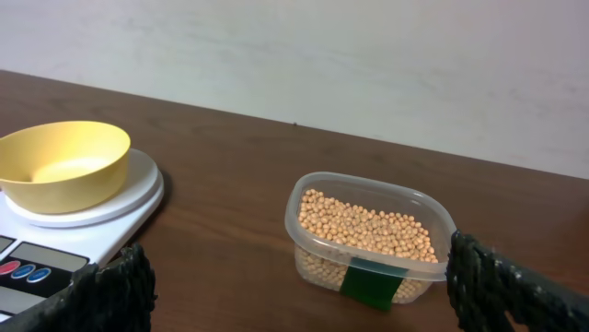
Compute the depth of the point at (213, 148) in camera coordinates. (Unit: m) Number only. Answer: 0.496
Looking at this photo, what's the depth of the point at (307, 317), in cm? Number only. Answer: 26.3
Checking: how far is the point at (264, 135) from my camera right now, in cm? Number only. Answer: 56.5
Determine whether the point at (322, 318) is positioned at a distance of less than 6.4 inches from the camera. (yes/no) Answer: No.
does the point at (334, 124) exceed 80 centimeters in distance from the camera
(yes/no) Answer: No.
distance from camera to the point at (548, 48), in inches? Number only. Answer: 19.3
